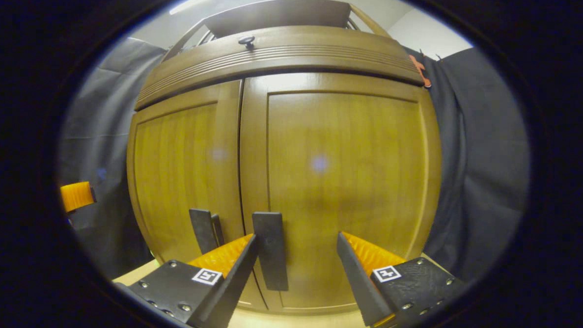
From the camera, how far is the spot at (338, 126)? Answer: About 16.6 cm from the camera.
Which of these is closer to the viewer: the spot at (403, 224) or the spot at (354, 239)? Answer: The spot at (354, 239), I think.
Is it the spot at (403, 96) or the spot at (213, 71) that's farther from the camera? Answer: The spot at (213, 71), it's more distant.
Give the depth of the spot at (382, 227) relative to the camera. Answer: Around 16.5 cm.
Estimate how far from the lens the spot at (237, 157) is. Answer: It's roughly 18.1 cm from the lens.
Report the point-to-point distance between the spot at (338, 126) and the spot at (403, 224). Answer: Around 17.5 cm.
